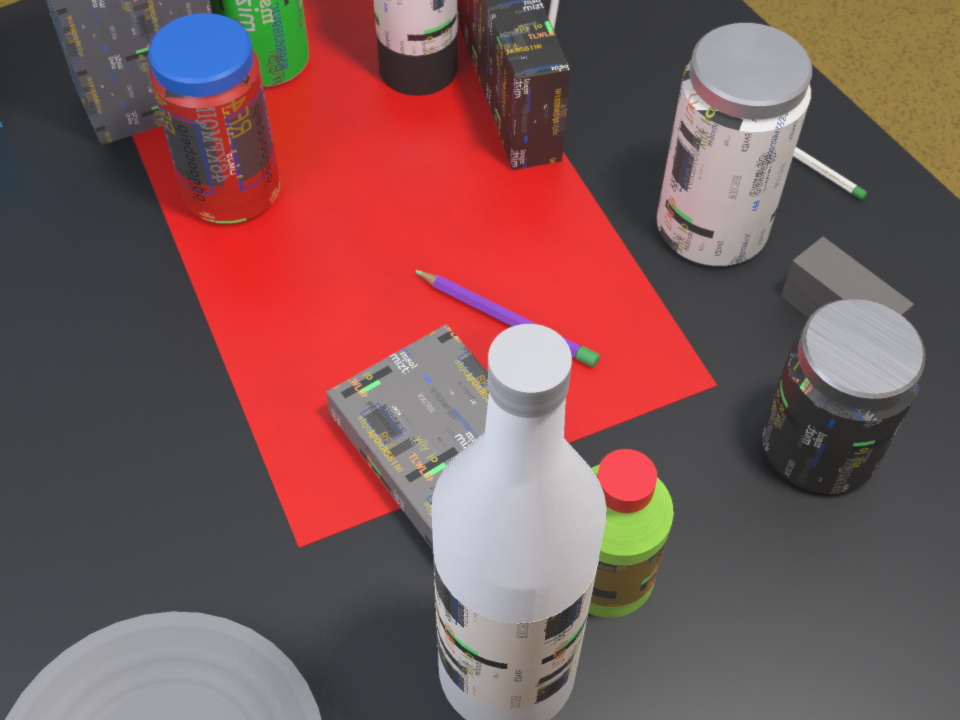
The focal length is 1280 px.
Query: Could you estimate how far the pencil at <830, 174> is from the camera? A rough figure will do.
Result: approx. 91 centimetres
Query: Say how far the jar at <215, 117> is from the pencil at <830, 174>. A rough figure will do.
Result: approx. 43 centimetres
Query: How far off is the jar at <215, 117> from whoever took this picture? A rough figure will do.
Result: approx. 80 centimetres
Query: Distance, pixel <514, 439> to pixel <385, 375>? A rough figure will do.
Result: approx. 31 centimetres
